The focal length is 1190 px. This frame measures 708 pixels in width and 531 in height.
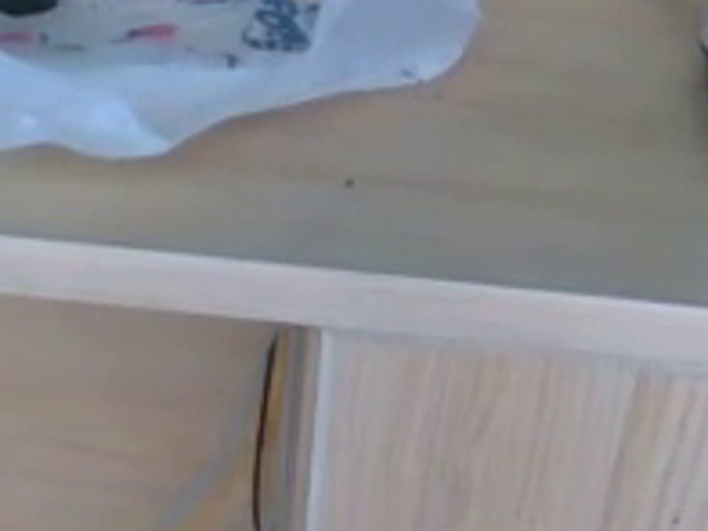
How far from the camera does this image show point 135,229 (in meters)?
0.33

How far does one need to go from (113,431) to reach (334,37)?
0.61 meters

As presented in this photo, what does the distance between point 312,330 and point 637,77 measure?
0.652 ft

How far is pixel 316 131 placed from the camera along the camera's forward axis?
39.7 cm

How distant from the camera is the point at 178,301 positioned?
1.071 ft

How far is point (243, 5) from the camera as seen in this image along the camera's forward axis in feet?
1.59

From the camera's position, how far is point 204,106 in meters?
0.35

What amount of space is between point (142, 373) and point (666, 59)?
54.0cm

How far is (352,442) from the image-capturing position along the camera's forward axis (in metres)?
0.35

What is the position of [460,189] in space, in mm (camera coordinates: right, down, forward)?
(32, -21, 370)

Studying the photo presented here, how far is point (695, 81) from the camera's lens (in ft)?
1.53

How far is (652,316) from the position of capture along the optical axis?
12.67 inches

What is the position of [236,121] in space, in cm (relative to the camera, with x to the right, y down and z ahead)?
(-4.0, -4.5, 39.8)

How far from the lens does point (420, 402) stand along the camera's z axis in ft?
1.13

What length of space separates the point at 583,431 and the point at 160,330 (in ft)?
1.92

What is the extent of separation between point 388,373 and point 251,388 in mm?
580

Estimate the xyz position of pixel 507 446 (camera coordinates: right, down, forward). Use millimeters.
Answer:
(45, 56, 351)

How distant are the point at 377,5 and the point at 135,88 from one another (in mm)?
125
